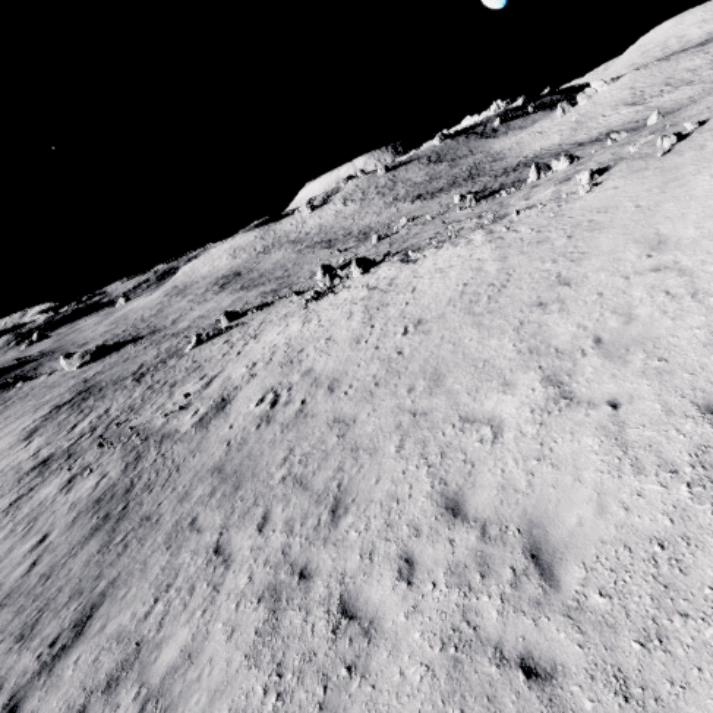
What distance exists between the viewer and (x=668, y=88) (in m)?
63.3

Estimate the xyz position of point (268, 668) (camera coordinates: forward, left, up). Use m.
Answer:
(7.03, 1.24, -4.35)

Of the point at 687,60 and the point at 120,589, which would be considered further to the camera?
the point at 687,60

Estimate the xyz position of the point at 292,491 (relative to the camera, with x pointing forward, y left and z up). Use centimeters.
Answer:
(1081, 144, -296)

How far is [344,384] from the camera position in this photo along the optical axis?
1457 centimetres

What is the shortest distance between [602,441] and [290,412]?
31.8ft

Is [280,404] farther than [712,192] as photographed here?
Yes

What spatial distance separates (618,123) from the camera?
61.3 meters

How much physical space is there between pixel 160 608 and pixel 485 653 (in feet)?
22.0

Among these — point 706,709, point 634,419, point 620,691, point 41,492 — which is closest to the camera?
point 706,709

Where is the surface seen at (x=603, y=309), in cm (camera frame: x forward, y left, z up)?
(990, -526, 103)

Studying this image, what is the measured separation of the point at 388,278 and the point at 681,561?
805 inches

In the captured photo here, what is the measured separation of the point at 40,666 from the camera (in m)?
9.69

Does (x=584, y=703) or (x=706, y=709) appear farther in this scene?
(x=584, y=703)

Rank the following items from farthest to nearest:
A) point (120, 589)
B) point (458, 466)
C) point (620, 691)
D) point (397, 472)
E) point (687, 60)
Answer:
point (687, 60) → point (120, 589) → point (397, 472) → point (458, 466) → point (620, 691)

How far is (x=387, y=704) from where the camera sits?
5744mm

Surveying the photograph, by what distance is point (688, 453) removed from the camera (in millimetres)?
6196

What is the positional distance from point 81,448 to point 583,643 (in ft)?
86.1

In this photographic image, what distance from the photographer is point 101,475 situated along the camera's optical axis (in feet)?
61.7

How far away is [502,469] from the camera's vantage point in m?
7.89

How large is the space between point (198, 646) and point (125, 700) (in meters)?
1.28

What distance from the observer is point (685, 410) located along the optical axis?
6731 mm

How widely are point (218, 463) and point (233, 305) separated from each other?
151 feet
